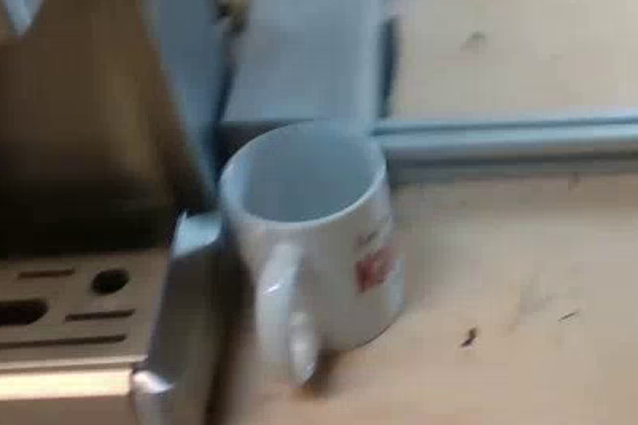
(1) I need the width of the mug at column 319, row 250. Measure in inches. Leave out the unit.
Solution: 3.0
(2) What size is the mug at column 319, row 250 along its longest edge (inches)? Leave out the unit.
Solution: 4.8
